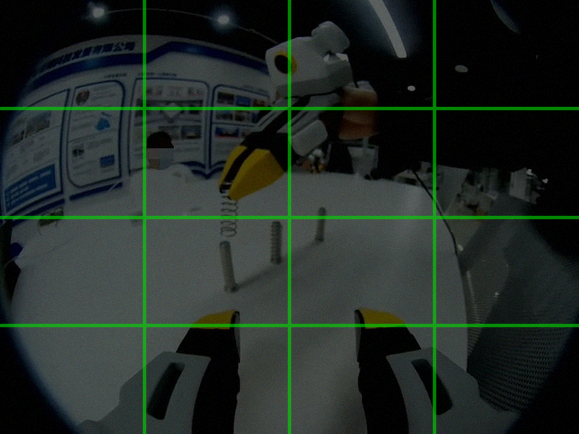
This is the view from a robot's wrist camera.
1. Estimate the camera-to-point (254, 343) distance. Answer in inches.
~5.3 in
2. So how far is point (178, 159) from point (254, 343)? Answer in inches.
~86.4 in
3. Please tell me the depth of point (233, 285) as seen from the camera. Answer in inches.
~7.6 in
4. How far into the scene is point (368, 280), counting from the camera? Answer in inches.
~8.8 in
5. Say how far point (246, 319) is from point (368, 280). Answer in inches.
~6.1 in
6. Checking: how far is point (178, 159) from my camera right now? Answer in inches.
~69.4 in
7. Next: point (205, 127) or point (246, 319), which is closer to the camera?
point (246, 319)
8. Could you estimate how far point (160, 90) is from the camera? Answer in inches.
~50.6 in
